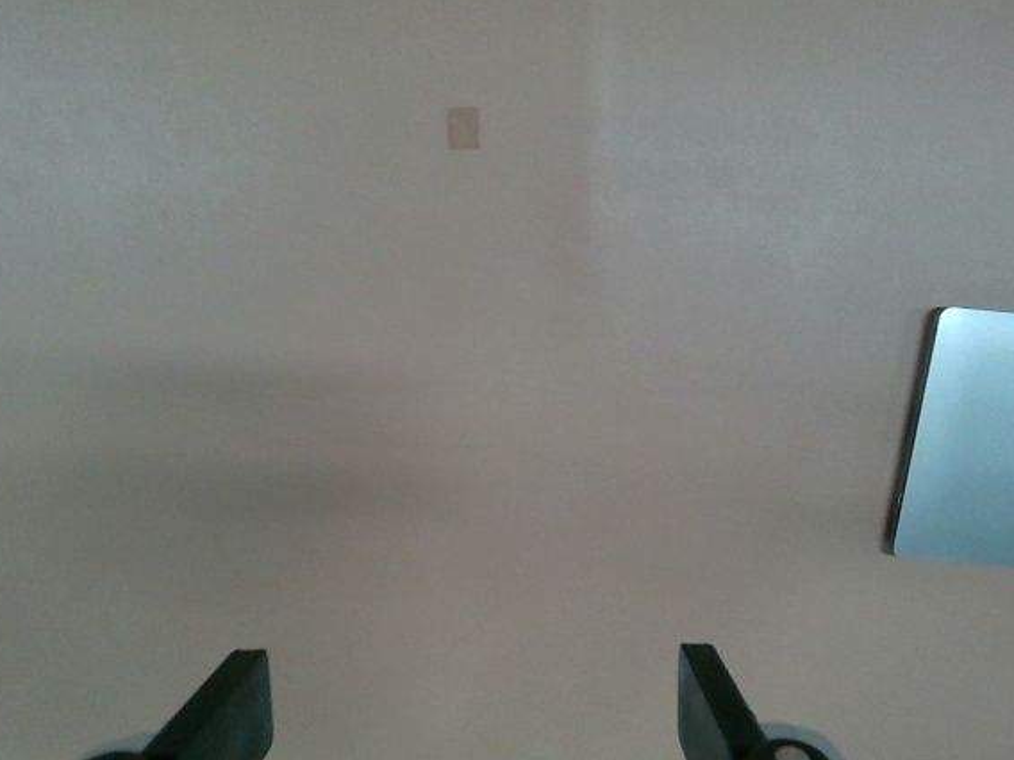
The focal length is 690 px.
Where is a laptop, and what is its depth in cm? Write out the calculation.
Position in the image: (993, 471)
Edges: (987, 562), (1005, 313)
Apparent size = √((1005 - 987)² + (562 - 313)²) = 250 px
Real size ≈ 21.0 cm
Distance from the camera = focal length · real size / apparent size = 690 · 21.0 / 250 = 58.0 cm
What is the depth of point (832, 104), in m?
0.516
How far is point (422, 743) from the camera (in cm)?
61.1
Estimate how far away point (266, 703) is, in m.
0.151
